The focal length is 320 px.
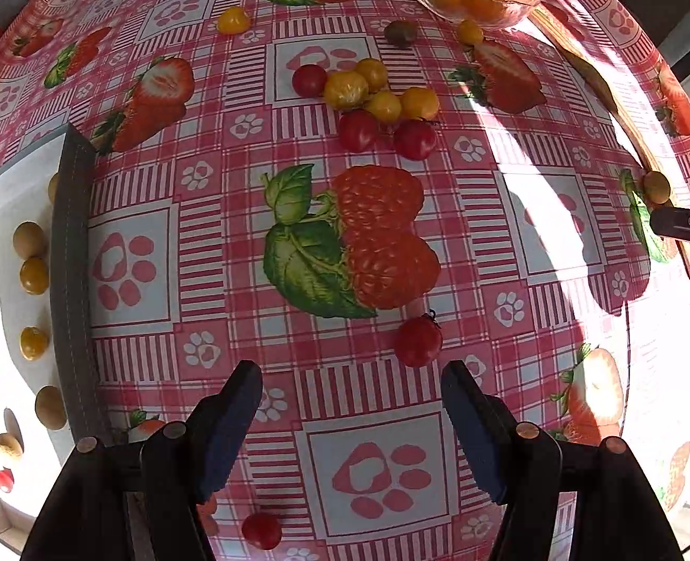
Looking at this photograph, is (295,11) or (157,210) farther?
(295,11)

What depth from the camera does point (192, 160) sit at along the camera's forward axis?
0.534ft

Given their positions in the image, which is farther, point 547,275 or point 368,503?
point 547,275

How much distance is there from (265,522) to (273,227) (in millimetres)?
146

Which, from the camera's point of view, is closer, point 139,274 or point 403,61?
point 139,274

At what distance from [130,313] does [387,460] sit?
0.152 meters

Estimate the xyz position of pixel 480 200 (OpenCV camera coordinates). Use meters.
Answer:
(0.074, -0.044, 0.164)

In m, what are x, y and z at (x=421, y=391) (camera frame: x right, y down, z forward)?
(0.036, 0.053, 0.146)

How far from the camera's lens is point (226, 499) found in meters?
0.131

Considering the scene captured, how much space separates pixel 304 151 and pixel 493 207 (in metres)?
0.109

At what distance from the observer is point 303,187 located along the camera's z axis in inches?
6.35

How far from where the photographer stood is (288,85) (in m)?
0.174

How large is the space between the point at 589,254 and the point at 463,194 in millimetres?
95

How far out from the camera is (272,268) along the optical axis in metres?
0.153

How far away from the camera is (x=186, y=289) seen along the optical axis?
15.0 cm

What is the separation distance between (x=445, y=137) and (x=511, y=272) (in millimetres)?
86

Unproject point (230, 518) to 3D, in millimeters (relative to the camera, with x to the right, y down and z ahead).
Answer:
(-61, 125, 129)

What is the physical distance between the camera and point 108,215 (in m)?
0.154

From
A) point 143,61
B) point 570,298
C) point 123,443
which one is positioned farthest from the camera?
point 143,61

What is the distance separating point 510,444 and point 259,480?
0.122m

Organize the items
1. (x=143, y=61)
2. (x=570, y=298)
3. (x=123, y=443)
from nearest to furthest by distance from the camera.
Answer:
(x=123, y=443) → (x=570, y=298) → (x=143, y=61)

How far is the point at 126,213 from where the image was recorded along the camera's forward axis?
15.5 centimetres

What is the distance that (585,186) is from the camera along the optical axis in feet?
0.562
